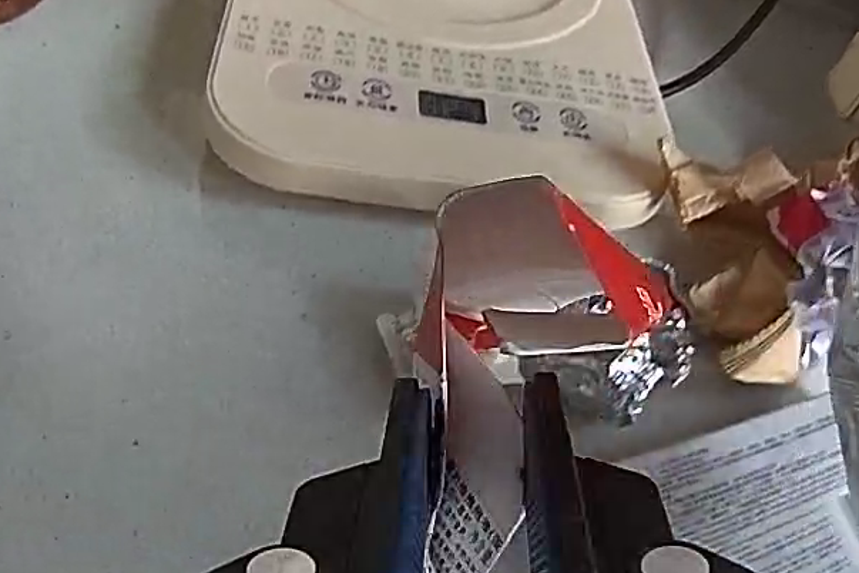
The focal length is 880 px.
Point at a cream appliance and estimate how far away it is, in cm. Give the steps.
Location: (433, 26)
Edges: (229, 3), (651, 67)
Span in pixels = √((651 − 229)² + (67 − 3)²) = 427 px
True span ≈ 16.7 cm
Distance = focal length × true span / span in pixels = 880 × 16.7 / 427 = 34.4 cm
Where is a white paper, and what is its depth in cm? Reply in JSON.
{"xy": [757, 495], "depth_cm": 23.2}
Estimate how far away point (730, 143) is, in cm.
37.2
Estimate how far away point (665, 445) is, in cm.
26.3
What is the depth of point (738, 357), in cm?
25.1
